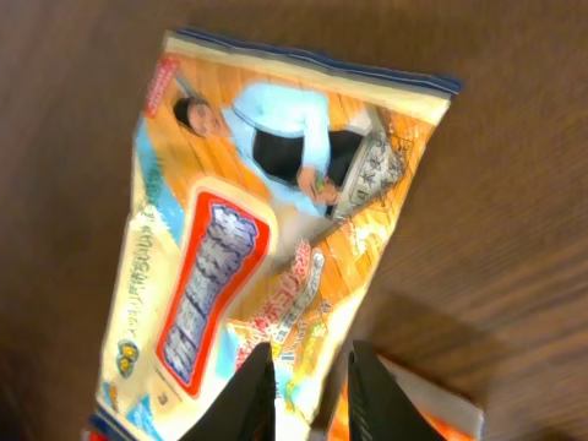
How much extra depth does the point at (188, 98) have over the point at (557, 265)? 3.3 cm
Distance of the point at (507, 343) from the lens? 14.6 cm
At what distance from the camera does the point at (315, 53) appear? 16.8 cm
Which is the more faraway one, the point at (74, 373) or the point at (165, 124)? the point at (74, 373)
